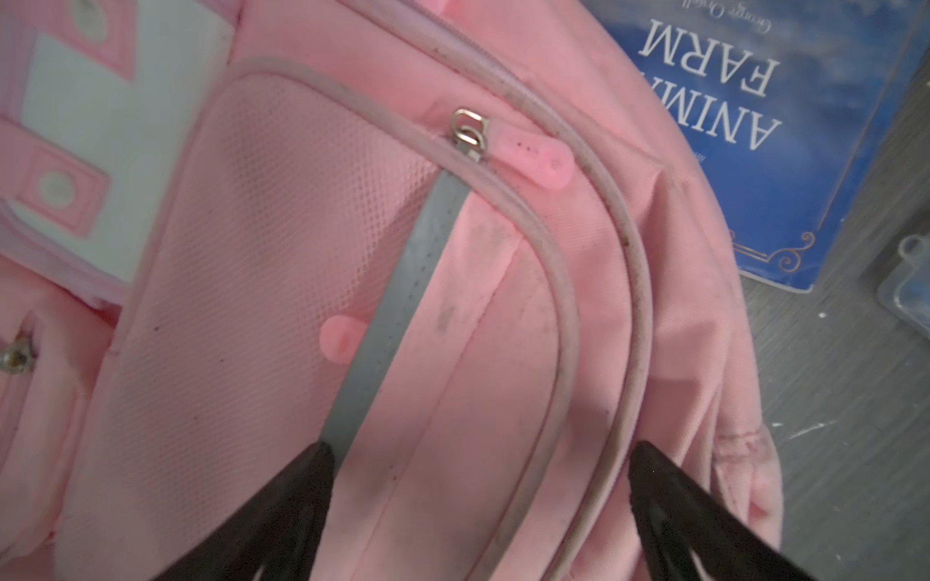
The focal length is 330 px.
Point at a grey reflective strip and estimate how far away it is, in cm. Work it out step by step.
Pixel: (397, 281)
Edges: (332, 449), (456, 177)
Apparent size = sqrt((456 - 332)**2 + (449 - 177)**2) = 299 px
True size ~ 7.9 cm
Distance = focal length * true size / apparent size = 330 * 7.9 / 299 = 8.7 cm
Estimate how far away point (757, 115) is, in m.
0.132
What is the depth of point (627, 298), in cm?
9.8
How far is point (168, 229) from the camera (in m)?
0.107
